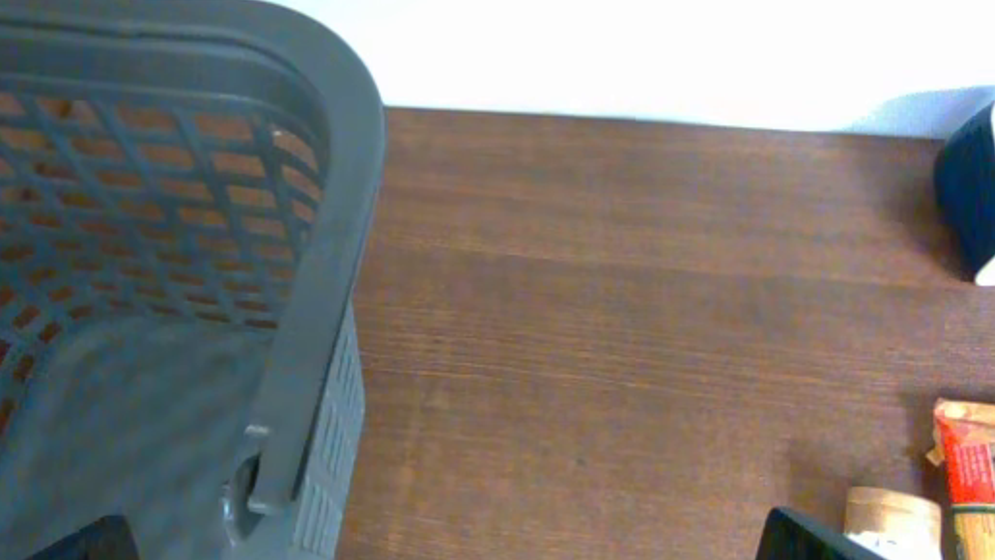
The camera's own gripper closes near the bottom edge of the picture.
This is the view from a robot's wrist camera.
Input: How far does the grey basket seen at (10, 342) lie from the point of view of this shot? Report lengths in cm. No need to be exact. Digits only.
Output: 41
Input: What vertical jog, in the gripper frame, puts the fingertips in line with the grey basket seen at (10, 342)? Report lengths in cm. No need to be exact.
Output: down 12
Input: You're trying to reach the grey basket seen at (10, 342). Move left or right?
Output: left
